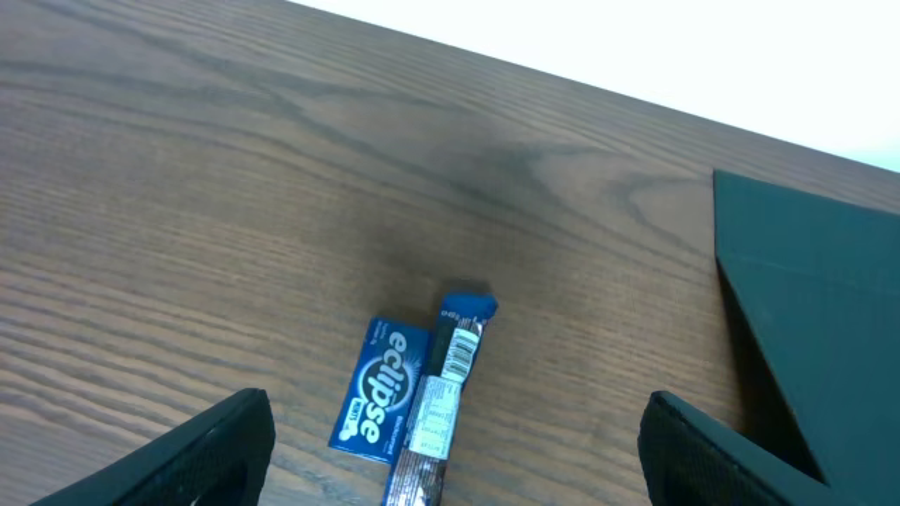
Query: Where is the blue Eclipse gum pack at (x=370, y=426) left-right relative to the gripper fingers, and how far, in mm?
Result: Something like 45 mm to the left.
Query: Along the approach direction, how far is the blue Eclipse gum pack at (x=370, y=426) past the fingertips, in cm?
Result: Around 11.2 cm forward.
